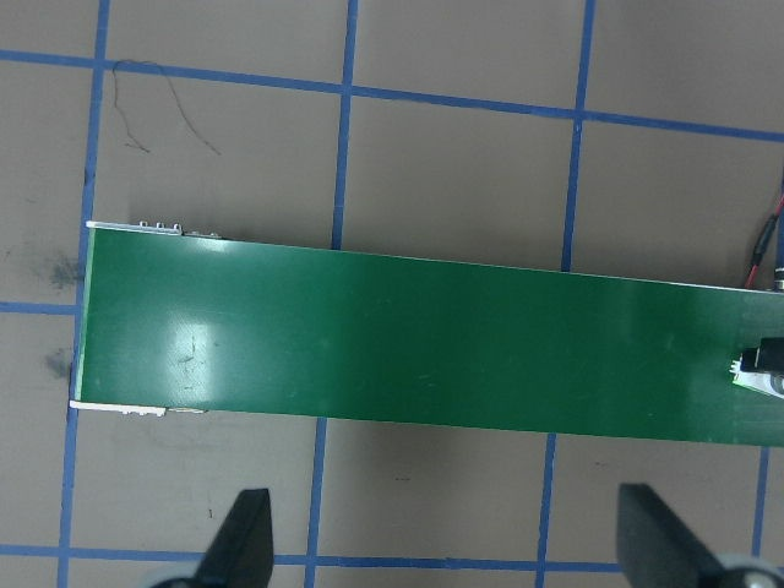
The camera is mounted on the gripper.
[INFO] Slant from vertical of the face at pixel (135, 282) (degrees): 89°
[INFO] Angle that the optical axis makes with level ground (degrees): 85°
